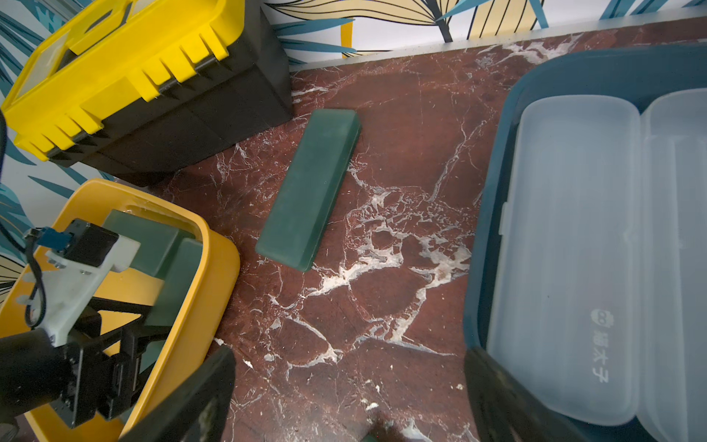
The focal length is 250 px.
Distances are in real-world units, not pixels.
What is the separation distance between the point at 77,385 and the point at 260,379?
146 millimetres

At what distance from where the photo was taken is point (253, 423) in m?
0.254

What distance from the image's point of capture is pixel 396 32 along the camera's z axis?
1.203 feet

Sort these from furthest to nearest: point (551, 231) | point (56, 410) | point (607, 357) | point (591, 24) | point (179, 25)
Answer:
point (591, 24) > point (179, 25) > point (56, 410) > point (551, 231) > point (607, 357)

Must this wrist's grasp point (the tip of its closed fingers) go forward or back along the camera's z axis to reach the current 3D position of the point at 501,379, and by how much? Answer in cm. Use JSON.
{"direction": "back", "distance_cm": 2.1}

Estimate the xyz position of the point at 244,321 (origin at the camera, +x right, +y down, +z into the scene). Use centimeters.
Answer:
(-12.3, 11.5, 29.8)

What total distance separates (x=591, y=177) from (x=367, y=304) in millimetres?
206

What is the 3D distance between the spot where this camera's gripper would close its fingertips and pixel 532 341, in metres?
0.138

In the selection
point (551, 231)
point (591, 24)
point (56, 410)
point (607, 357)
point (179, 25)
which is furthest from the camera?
point (591, 24)

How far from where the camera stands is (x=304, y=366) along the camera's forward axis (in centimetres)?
25.5

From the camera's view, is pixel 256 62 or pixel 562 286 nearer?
pixel 562 286

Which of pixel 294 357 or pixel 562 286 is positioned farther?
pixel 294 357

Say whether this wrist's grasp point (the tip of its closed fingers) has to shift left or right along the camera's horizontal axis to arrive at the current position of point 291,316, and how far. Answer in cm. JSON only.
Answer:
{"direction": "left", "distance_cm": 6.3}

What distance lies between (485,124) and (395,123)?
0.103 meters

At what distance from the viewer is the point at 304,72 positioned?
0.419m

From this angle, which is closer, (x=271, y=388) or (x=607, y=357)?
(x=607, y=357)

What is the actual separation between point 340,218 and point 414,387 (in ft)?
0.573

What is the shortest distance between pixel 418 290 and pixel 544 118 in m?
0.175

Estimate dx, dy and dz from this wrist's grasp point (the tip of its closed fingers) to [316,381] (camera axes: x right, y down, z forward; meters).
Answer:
(-0.031, 0.101, 0.151)

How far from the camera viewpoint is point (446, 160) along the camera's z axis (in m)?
0.277

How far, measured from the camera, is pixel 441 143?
28.6 cm

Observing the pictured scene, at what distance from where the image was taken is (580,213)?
0.575 ft

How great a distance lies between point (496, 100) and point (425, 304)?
226 mm

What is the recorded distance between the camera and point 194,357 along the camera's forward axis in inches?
10.48

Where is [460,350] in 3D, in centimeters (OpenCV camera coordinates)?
(9.8, 10.7, 21.4)

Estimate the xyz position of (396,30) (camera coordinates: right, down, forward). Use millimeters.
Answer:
(72, -255, 364)

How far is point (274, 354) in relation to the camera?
271 millimetres
